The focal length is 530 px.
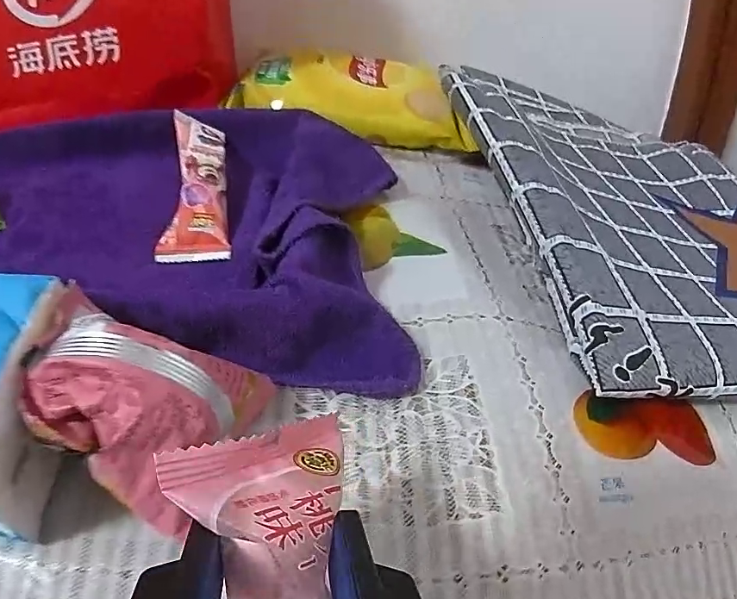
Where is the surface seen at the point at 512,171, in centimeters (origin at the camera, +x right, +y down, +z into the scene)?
(8.2, -7.3, 28.9)

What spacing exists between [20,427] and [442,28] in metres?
0.47

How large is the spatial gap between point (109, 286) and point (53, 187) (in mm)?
141

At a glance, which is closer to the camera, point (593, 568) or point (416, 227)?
point (593, 568)

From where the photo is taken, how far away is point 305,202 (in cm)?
24.1

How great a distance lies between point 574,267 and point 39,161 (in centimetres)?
36.2

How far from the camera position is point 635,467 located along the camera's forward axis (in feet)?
0.63

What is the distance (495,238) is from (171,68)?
242 mm

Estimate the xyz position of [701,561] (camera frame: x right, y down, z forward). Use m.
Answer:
(0.138, 0.093, 0.162)

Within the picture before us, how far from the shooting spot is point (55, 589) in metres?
0.13

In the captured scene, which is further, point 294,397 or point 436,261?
point 436,261

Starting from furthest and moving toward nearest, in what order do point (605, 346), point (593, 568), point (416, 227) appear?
point (416, 227) → point (605, 346) → point (593, 568)

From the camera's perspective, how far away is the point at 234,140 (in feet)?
1.11

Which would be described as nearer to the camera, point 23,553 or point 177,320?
point 23,553

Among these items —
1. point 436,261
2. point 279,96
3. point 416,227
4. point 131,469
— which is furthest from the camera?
point 279,96

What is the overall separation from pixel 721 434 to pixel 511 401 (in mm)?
118

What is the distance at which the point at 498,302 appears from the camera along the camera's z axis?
0.26m

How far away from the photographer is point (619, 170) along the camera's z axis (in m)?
0.39

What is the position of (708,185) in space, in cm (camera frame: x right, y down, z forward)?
(28.9, -10.7, 37.7)

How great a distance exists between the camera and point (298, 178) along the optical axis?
0.950 feet

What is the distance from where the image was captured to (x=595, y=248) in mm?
254

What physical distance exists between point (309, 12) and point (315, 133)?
0.19 meters

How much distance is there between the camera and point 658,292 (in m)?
0.25
